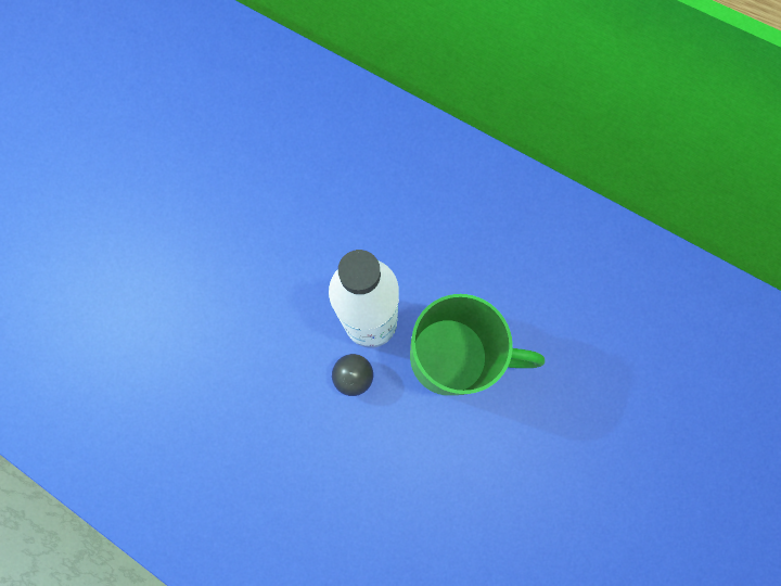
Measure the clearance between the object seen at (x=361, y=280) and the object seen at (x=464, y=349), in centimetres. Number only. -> 2.0
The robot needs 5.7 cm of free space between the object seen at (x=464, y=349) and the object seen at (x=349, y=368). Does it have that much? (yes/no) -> no
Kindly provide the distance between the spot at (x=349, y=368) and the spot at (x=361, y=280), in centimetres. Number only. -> 15.3
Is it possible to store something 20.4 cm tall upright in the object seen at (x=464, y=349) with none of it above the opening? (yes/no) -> no
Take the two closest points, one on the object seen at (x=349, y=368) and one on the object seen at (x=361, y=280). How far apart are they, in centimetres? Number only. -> 1.2
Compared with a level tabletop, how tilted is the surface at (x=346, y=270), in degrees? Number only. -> 0
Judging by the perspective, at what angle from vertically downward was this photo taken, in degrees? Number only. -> 15
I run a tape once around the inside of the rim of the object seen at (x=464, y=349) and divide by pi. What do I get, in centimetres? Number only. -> 8.1
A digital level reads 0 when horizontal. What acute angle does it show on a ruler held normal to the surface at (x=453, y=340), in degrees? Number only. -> 90
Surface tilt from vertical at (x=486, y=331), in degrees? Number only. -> 2
